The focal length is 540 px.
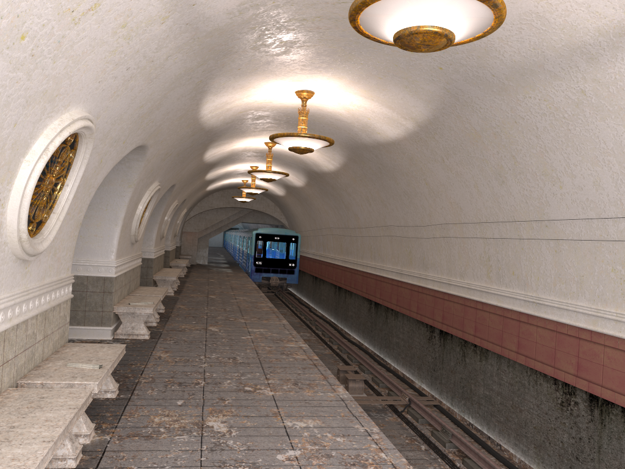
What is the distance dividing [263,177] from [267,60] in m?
6.38

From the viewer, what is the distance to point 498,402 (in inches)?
310

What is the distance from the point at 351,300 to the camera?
16166 mm

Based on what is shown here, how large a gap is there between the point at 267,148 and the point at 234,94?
624 cm

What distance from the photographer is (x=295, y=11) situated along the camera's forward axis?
16.9ft

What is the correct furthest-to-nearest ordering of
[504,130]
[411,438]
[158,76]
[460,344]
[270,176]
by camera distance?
1. [270,176]
2. [460,344]
3. [411,438]
4. [504,130]
5. [158,76]

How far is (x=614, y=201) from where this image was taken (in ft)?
17.6

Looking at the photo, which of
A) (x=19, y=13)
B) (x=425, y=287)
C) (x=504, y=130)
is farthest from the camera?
(x=425, y=287)

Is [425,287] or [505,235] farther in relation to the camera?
[425,287]

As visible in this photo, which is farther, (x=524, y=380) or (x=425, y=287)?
(x=425, y=287)

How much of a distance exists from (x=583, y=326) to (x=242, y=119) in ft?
21.6

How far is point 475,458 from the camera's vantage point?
6.95 metres

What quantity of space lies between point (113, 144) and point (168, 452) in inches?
122

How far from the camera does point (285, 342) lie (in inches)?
357

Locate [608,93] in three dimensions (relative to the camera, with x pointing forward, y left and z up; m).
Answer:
(4.72, -2.58, 1.23)

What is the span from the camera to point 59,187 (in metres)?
4.52

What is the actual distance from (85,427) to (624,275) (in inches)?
206

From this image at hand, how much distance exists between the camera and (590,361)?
5.91 m

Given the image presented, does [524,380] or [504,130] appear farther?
[524,380]

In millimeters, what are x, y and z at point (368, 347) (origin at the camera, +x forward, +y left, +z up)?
(14142, -1475, -2958)

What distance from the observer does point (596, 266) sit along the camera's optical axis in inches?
230

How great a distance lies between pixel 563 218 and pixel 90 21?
528 cm

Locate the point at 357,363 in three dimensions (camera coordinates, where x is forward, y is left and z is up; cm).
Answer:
(1240, -104, -296)
